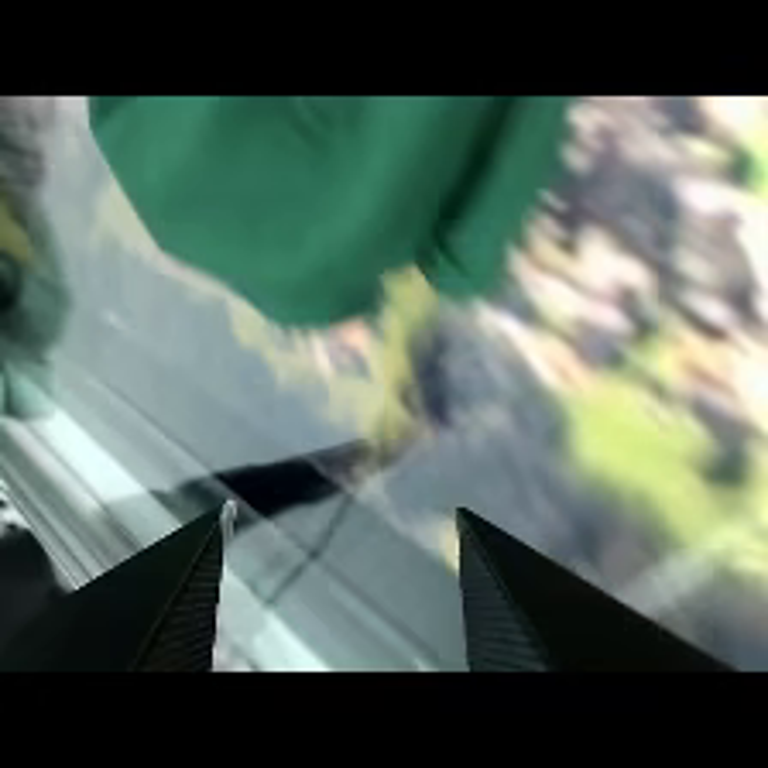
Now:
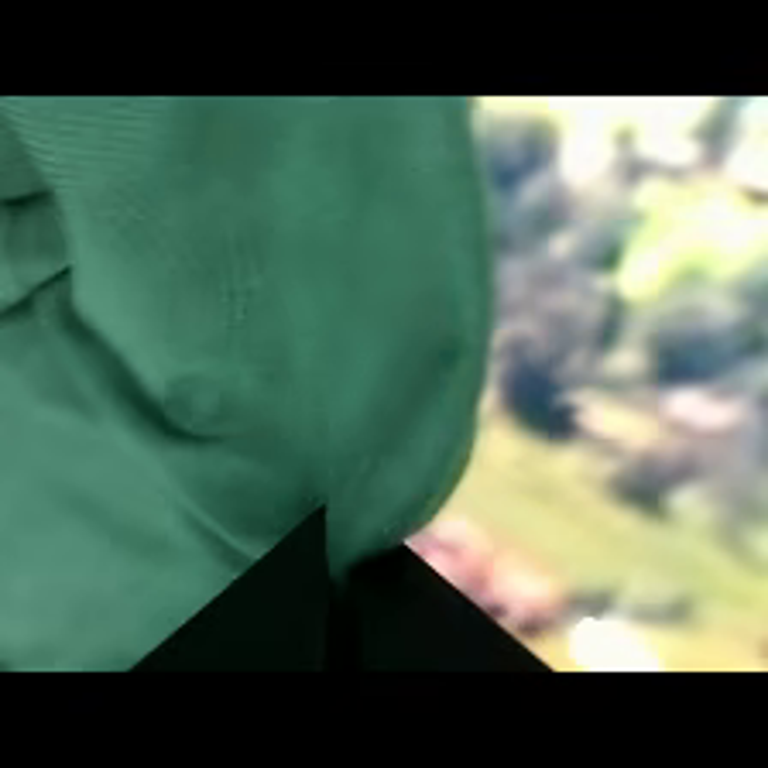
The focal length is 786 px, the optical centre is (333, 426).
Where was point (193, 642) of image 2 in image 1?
on the gripper
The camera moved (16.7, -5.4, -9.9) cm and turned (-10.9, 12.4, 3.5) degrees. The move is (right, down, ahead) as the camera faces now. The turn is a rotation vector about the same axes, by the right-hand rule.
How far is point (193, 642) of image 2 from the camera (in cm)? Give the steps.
In image 1: it moves with the camera, so can't triangulate
Depth by eye ~ 10.9 cm
